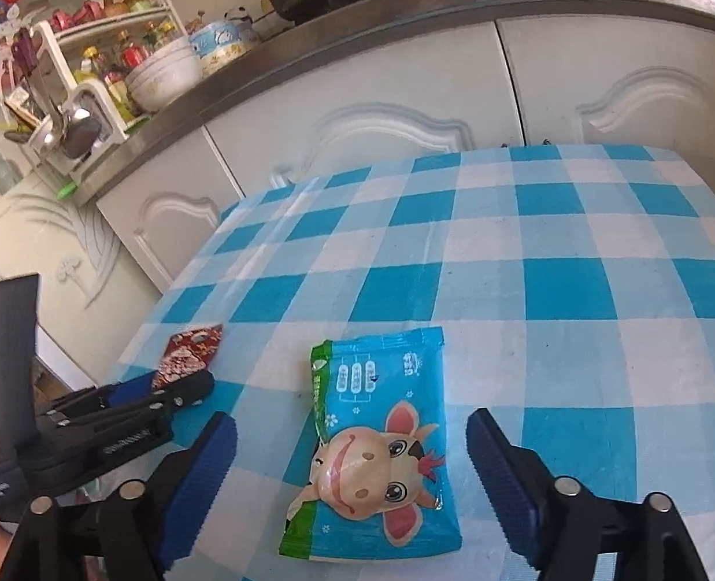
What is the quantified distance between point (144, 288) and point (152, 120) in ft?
1.751

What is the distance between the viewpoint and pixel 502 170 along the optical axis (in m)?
0.324

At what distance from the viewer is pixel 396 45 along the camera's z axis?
1.074 feet

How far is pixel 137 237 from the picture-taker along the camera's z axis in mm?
674

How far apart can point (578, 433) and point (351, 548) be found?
110 millimetres

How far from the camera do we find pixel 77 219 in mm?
647

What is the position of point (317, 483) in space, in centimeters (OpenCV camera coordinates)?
(-1.7, 8.1, 13.4)

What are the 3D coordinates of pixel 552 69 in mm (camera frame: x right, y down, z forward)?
(211, -247, 291)

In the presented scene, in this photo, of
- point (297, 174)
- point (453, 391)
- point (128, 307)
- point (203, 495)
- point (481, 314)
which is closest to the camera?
point (203, 495)

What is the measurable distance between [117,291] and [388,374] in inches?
33.56

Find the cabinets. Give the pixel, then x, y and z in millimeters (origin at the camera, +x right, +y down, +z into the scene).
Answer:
[612, 96], at (287, -229, 280)

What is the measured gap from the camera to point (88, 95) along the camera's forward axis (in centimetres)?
43.9

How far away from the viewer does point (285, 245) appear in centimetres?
35.2

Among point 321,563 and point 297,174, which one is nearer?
point 321,563

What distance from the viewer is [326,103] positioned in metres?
0.399

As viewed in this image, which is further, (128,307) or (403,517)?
(128,307)

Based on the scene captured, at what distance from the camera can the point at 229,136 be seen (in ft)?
1.514

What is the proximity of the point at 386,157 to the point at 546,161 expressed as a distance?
0.650 ft
